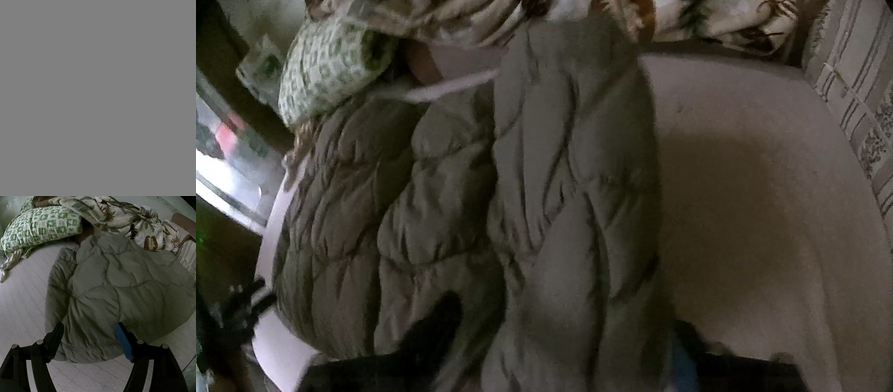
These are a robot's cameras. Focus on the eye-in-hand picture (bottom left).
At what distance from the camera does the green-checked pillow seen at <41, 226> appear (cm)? Approximately 28 centimetres
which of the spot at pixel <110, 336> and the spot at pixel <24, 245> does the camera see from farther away The spot at pixel <24, 245>
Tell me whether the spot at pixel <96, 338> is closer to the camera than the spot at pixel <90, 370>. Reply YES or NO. YES
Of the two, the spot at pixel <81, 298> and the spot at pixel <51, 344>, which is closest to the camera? The spot at pixel <51, 344>
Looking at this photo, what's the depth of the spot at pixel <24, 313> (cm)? Approximately 20 centimetres
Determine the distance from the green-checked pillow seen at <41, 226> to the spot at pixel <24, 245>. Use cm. Approximately 15 centimetres
